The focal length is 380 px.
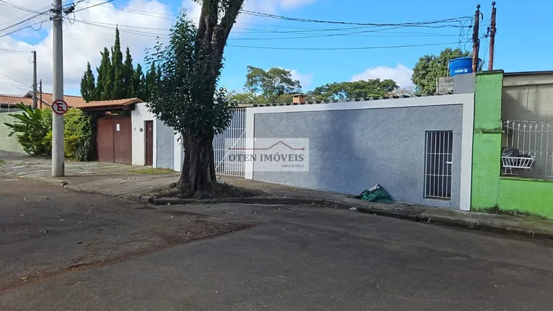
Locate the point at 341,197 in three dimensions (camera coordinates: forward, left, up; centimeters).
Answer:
(1011, -173, -111)

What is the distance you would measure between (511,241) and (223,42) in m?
7.60

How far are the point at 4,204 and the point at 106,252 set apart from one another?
473 cm

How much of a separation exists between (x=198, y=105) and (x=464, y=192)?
6586mm

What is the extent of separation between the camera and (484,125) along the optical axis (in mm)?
8567

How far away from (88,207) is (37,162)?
11.9 metres

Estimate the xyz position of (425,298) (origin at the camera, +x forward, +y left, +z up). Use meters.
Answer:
(3.93, -1.53, -1.47)

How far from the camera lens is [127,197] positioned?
31.8ft

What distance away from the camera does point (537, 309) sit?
3.78 m

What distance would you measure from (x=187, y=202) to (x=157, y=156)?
22.8ft

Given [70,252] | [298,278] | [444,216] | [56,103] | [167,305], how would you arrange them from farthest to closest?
1. [56,103]
2. [444,216]
3. [70,252]
4. [298,278]
5. [167,305]

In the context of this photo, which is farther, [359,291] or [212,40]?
[212,40]

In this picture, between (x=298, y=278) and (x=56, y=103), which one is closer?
(x=298, y=278)

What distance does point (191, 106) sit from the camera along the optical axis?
30.3 ft

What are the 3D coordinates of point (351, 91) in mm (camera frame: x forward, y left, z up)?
(47463, -9258, 7967)

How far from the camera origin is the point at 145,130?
16.2 meters

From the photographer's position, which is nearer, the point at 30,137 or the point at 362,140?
the point at 362,140

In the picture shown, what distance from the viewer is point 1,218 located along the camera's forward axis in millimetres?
6987

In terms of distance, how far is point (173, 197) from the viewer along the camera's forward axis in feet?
30.9

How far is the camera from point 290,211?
8557mm

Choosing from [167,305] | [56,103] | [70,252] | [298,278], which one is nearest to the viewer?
[167,305]

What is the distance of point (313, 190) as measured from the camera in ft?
36.7

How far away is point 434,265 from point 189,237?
11.9 ft
